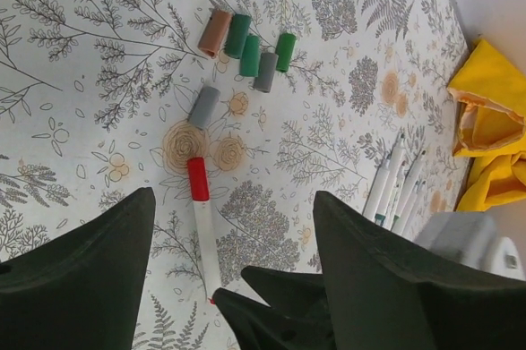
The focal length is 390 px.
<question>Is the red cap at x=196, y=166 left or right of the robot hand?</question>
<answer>left</answer>
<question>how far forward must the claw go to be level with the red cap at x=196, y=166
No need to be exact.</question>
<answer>about 8 cm</answer>
